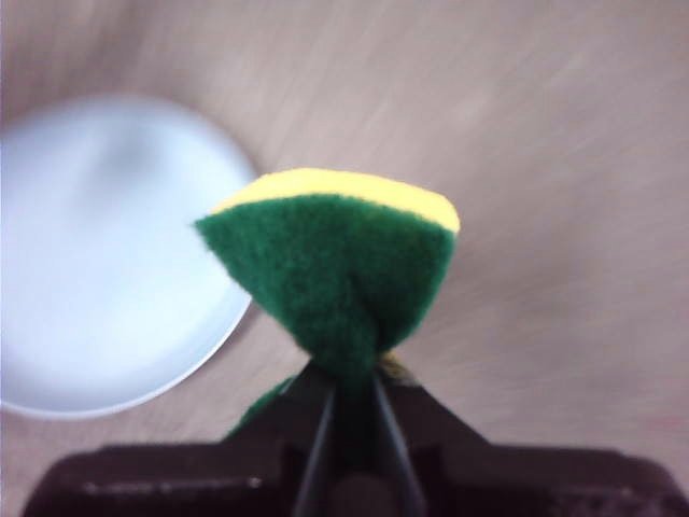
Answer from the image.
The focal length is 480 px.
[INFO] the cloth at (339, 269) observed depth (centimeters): 10.2
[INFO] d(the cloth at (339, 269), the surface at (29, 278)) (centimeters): 28.4
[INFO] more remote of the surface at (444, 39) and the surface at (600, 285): surface at (444, 39)
